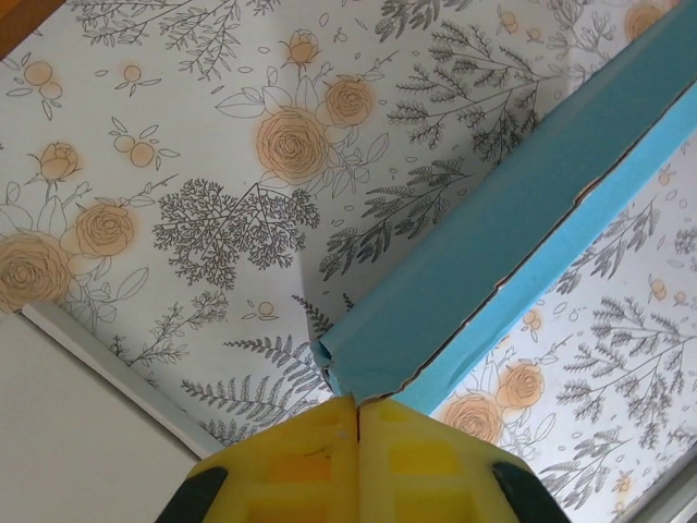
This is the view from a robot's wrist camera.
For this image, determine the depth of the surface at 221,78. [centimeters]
The depth is 22.8 centimeters.
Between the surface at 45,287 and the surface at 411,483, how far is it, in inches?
Best guess: 8.5 inches.
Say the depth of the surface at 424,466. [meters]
0.073 meters or so.
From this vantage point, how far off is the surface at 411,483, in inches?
It's roughly 2.4 inches from the lens.
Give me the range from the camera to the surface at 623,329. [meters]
Around 0.278 meters.
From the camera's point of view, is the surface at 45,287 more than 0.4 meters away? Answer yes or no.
no
